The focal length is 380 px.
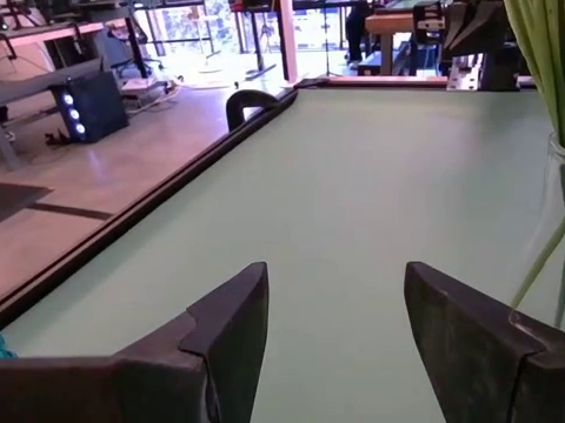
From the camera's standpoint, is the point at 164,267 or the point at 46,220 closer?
the point at 164,267

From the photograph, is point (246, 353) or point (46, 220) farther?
point (46, 220)

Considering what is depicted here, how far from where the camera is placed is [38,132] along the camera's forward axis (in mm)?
3570

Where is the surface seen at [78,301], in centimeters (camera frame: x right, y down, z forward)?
(-17.2, 7.6, 32.8)

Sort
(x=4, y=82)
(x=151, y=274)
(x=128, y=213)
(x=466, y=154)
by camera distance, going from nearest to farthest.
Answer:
(x=151, y=274) < (x=128, y=213) < (x=466, y=154) < (x=4, y=82)

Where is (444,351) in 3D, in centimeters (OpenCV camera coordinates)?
(3.5, 3.1, 8.0)

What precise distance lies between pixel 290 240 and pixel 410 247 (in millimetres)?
111

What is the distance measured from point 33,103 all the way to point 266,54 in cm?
249.2

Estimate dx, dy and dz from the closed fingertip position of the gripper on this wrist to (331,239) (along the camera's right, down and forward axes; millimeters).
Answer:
(31, 6, 252)

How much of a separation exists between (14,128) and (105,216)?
84.83 inches

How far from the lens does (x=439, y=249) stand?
328mm

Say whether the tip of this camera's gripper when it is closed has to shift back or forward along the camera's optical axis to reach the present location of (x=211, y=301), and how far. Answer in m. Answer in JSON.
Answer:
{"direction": "back", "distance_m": 0.029}

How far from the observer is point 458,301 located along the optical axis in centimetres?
7.7

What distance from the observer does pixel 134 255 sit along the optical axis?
0.376m

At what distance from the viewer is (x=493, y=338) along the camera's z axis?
6.3 cm

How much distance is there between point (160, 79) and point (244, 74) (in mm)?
939

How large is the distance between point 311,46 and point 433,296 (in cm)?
473.5

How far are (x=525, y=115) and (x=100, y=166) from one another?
2853 millimetres

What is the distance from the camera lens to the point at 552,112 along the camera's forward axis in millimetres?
159

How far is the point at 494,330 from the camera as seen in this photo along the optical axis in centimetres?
6.4

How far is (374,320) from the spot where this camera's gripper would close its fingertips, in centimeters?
18.1

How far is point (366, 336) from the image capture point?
0.853 feet

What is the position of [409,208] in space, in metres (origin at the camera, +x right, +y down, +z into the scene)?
(0.131, -0.003, 0.388)

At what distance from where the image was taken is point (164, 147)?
304.4cm

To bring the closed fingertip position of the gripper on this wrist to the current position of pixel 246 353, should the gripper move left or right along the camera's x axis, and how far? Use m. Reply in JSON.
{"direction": "left", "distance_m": 0.023}

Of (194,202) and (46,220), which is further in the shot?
(46,220)

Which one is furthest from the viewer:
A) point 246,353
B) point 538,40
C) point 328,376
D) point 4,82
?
point 4,82
